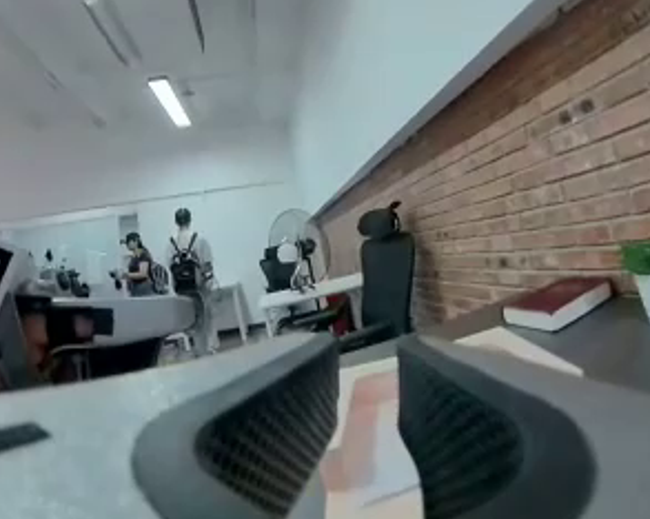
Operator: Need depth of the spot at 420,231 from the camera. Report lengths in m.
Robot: 1.63 m
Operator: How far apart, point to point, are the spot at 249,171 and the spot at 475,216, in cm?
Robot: 423 cm
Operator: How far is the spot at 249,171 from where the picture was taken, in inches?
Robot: 191 in
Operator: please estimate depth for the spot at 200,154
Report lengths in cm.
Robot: 475 cm
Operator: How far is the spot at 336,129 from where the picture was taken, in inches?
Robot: 89 in
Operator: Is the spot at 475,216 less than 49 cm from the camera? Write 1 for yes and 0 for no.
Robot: 0
